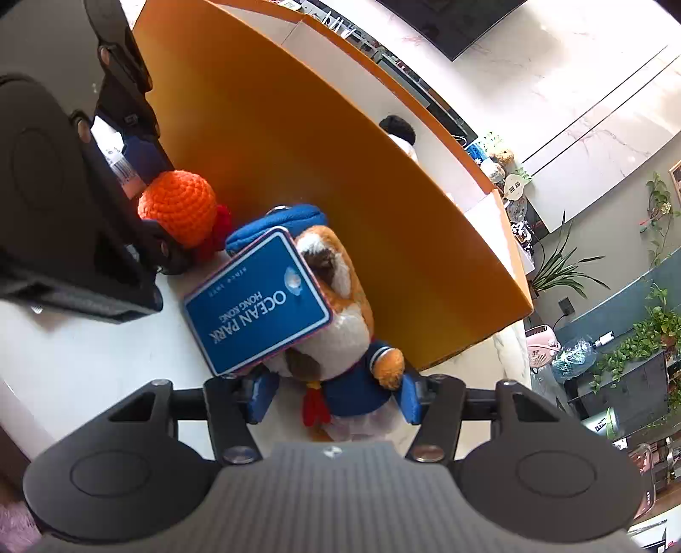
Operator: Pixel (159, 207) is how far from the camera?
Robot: Its depth is about 133 mm.
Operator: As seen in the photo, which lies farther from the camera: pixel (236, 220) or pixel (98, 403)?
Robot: Pixel (236, 220), I'd say.
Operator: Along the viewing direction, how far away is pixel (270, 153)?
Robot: 148 mm or so.
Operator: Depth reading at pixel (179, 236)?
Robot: The camera is 140 mm from pixel (179, 236).
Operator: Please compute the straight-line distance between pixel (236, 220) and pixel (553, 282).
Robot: Around 2068 mm, point to point.
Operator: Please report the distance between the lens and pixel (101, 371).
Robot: Maybe 110 mm.
